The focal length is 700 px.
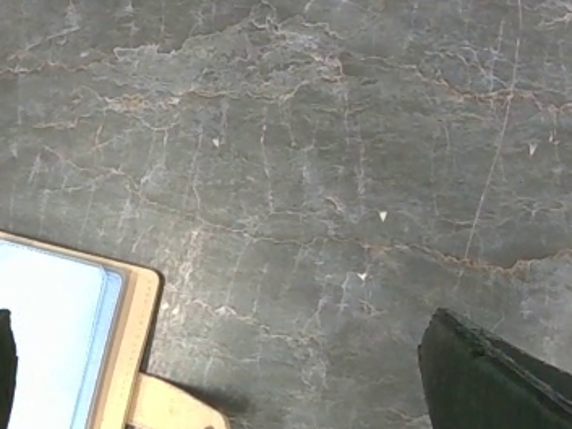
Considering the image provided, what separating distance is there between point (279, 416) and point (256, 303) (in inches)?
1.74

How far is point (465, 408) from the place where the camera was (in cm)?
12.3

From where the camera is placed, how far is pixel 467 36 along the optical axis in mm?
268

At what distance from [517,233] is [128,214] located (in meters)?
0.150

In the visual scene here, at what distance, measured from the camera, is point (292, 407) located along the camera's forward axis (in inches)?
10.46

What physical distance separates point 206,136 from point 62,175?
0.217ft

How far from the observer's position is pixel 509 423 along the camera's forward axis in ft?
0.344

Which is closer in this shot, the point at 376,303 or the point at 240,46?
the point at 376,303

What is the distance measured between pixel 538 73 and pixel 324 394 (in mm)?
140

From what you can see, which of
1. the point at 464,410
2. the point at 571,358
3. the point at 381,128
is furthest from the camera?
the point at 381,128

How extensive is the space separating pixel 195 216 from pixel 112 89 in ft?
0.217

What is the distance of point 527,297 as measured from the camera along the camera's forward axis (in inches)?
10.01

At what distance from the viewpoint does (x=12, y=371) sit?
14.0cm

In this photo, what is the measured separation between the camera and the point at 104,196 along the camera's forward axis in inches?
11.39

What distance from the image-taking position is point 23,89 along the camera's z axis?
0.302 meters

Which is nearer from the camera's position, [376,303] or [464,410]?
[464,410]

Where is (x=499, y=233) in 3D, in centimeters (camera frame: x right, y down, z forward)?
(7.6, 0.7, 25.8)

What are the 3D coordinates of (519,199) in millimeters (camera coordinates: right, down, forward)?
(82, -5, 258)

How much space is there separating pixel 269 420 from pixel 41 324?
10.2cm

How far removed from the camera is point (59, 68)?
0.300m

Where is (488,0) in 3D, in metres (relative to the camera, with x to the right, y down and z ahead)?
(0.074, -0.078, 0.268)

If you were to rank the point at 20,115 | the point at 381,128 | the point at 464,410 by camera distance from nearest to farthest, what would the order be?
the point at 464,410 → the point at 381,128 → the point at 20,115
